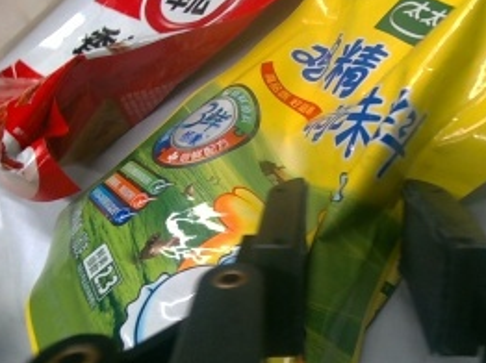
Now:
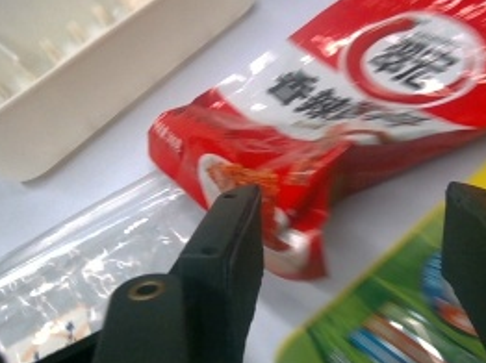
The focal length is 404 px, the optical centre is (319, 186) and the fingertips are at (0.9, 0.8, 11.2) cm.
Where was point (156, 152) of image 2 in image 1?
out of view
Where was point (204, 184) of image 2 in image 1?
out of view
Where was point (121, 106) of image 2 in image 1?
out of view
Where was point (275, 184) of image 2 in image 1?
[5, 110]
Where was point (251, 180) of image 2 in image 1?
out of view
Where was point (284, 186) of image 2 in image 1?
[12, 109]
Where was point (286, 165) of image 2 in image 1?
[22, 93]
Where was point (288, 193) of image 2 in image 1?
[15, 114]
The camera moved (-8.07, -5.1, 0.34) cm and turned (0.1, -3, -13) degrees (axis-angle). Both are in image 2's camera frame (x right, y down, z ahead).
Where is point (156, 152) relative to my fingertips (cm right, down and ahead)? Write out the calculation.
Match in image 1: out of view, so can't triangulate
Estimated depth ≈ 21.3 cm
Right of the camera = (x − centre x) × depth / focal length = (156 − 319) × 21.3 / 404 = -8.6 cm
Down from the camera = (y − centre y) × depth / focal length = (152 − 186) × 21.3 / 404 = -1.8 cm
From the fingertips = (right, down, depth) − fingertips = (-8.6, -1.8, 21.3) − (0.9, 0.8, 11.2) = (-9.5, -2.6, 10.1) cm
If I closed now, would that point be between the fingertips? no
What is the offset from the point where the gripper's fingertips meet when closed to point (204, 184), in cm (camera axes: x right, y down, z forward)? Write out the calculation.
Match in image 1: out of view, so can't triangulate
Estimated depth ≈ 18.0 cm
Right of the camera = (x − centre x) × depth / focal length = (204 − 319) × 18.0 / 404 = -5.1 cm
Down from the camera = (y − centre y) × depth / focal length = (184 − 186) × 18.0 / 404 = -0.1 cm
From the fingertips = (right, down, depth) − fingertips = (-5.1, -0.1, 18.0) − (0.9, 0.8, 11.2) = (-6.0, -0.9, 6.8) cm
If I closed now, would that point be between the fingertips? no
